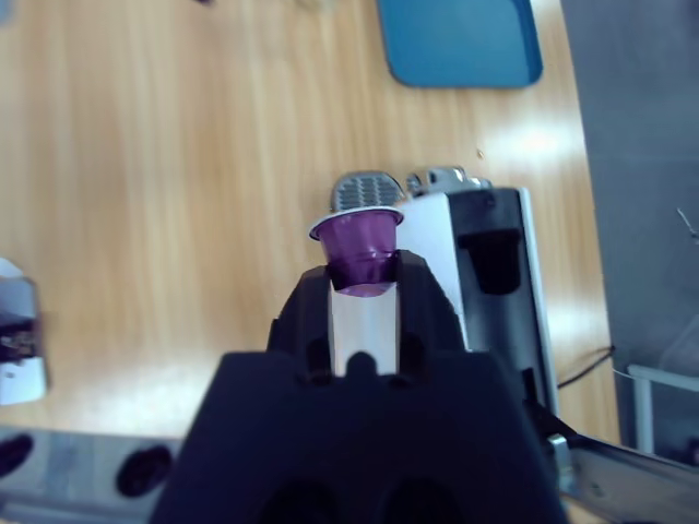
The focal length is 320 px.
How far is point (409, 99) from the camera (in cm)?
40.5
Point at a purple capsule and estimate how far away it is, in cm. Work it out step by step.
Pixel: (360, 249)
Endpoints: (356, 209), (356, 295)
Size in the image = 295 - 209 = 86 px
Real size ~ 3.1 cm
Distance from the camera = focal length * real size / size in the image = 320 * 3.1 / 86 = 11.5 cm
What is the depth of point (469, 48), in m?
0.430
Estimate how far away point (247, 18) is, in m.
0.352
